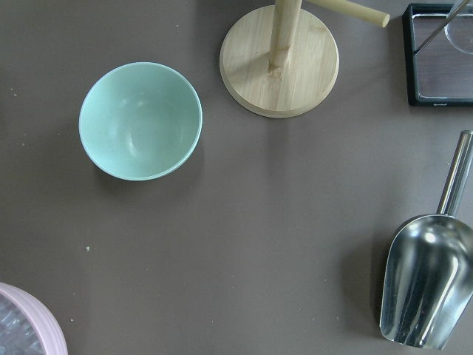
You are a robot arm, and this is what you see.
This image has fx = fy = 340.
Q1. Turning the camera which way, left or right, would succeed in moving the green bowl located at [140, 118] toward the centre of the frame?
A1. Left

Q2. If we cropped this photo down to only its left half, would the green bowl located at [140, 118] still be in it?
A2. Yes

